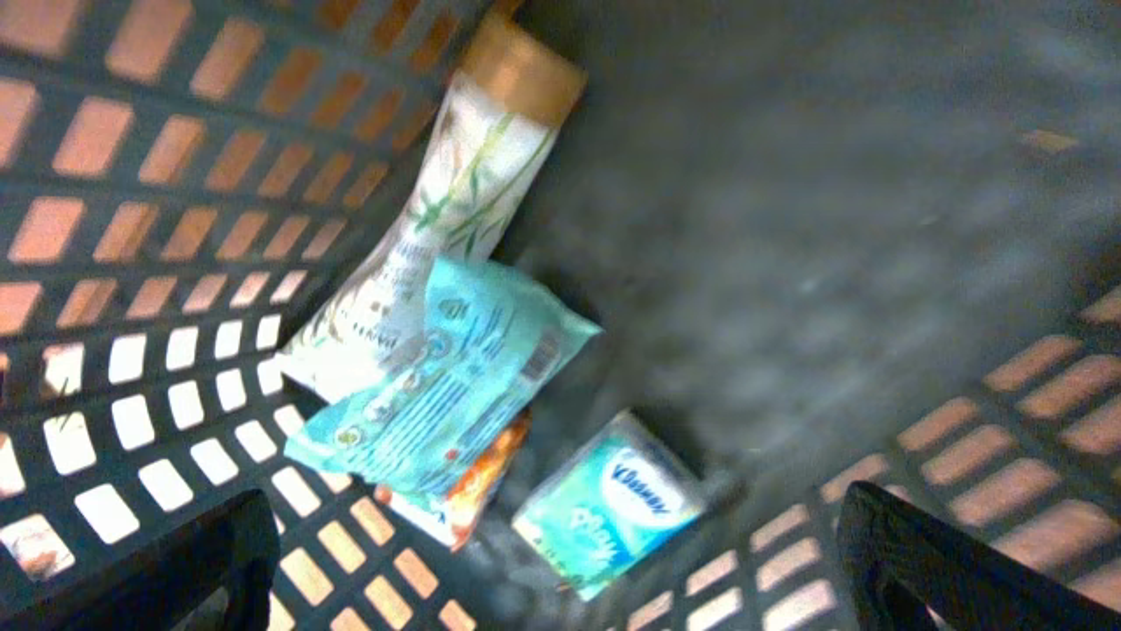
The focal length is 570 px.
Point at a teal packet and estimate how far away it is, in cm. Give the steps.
Location: (407, 432)
Endpoints: (366, 480), (529, 281)
Apparent span = √((529 − 366)² + (480 − 281)²) = 257 px
Physical span ≈ 12.3 cm
Depth = focal length × physical span / apparent span = 570 × 12.3 / 257 = 27.3 cm
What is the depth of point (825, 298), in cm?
24.3
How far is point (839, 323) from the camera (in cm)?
24.2
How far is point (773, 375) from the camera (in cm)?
25.8
